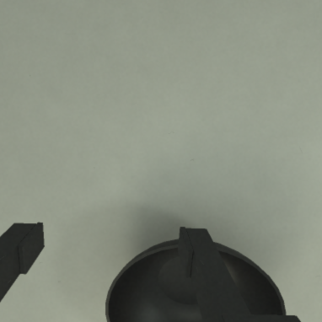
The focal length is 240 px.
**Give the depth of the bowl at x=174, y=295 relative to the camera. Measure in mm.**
285

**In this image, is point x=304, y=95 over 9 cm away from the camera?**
yes

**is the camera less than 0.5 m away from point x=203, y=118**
yes

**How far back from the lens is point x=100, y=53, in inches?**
8.4

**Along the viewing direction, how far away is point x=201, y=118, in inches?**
9.0

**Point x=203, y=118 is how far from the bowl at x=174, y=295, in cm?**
20.9

